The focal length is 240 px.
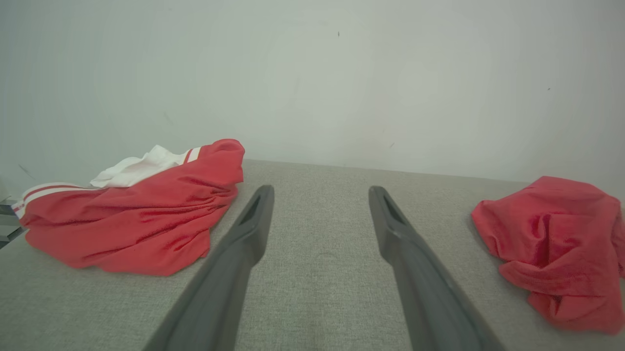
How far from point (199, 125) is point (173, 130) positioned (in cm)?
7.3

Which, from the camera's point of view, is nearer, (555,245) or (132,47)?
(555,245)

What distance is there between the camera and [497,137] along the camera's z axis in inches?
25.22

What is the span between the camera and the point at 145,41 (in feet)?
1.68

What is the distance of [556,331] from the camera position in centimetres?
20.6

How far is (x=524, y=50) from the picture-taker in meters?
0.54

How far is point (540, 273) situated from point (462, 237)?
9.4cm

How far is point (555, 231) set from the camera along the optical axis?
0.22 metres

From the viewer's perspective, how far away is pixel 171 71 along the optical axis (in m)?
0.54

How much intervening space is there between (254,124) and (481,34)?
57.7 centimetres

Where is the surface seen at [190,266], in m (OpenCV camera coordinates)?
(-0.121, 0.080, 0.230)

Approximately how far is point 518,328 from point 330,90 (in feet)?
1.76

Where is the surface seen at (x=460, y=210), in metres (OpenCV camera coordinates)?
(0.226, 0.039, 0.359)

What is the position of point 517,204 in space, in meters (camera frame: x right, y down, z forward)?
(0.240, 0.023, 0.271)

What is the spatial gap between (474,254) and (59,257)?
44.6cm

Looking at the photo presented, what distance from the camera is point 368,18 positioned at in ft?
1.67

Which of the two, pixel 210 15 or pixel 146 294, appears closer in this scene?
pixel 146 294

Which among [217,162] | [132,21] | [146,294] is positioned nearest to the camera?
[146,294]

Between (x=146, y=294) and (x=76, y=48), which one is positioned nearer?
(x=146, y=294)

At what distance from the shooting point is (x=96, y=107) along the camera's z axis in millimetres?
571

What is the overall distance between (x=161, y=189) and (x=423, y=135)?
61.2cm

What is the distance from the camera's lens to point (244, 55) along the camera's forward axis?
534 millimetres

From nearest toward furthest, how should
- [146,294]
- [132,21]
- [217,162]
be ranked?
1. [146,294]
2. [217,162]
3. [132,21]
